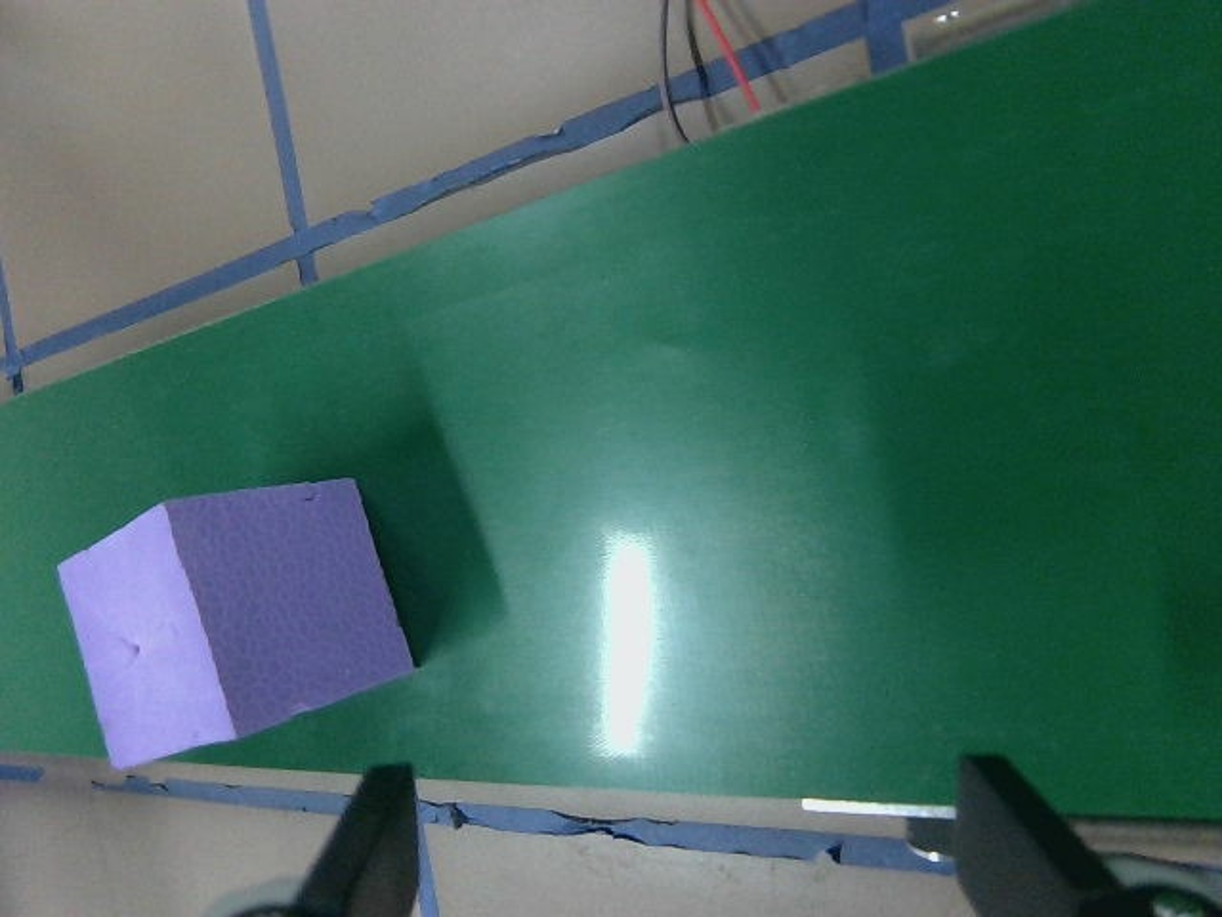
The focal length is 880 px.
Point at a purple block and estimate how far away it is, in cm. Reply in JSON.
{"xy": [235, 612], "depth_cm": 22.1}
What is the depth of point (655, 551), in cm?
21.5
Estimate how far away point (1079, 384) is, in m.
0.166
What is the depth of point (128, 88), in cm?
40.8
